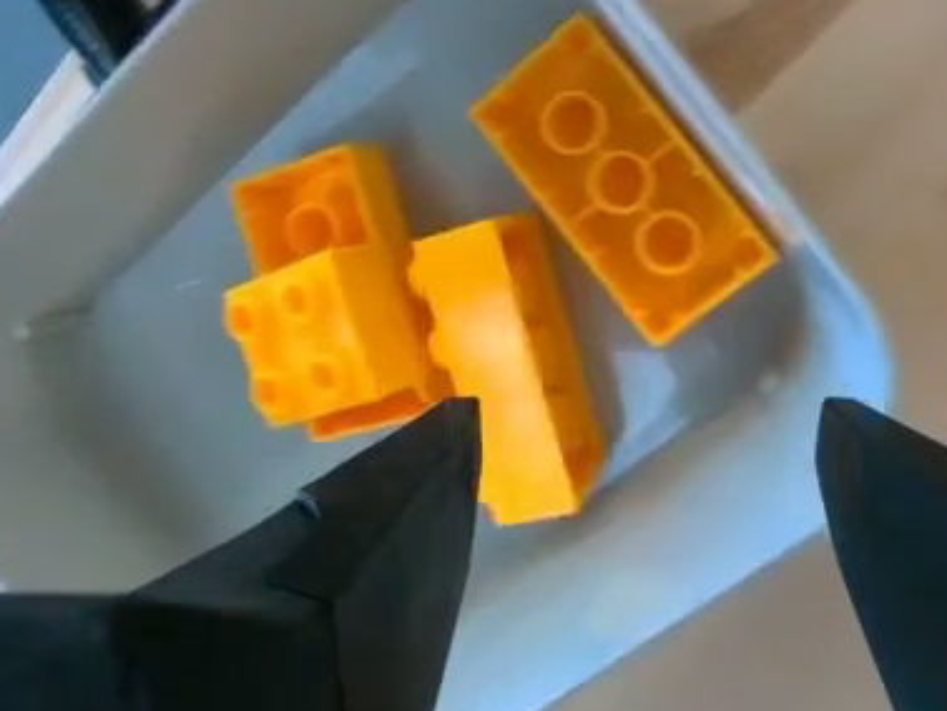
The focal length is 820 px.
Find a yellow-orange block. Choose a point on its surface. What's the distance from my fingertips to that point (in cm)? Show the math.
Where the fingertips would meet: pixel (664, 441), depth ≈ 11.0 cm
Yellow-orange block: pixel (317, 204), depth ≈ 18.8 cm
Ahead = object depth - fingertip depth = 18.8 - 11.0 = 7.8 cm
Right of the fingertips ≈ -7.3 cm
Down from the fingertips ≈ -4.1 cm
Straight-line distance = √(ahead² + right² + down²) = √(7.8² + (-7.3)² + (-4.1)²) = 11.4 cm
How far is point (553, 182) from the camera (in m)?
0.173
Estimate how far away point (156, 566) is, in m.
0.229
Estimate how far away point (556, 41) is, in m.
0.169
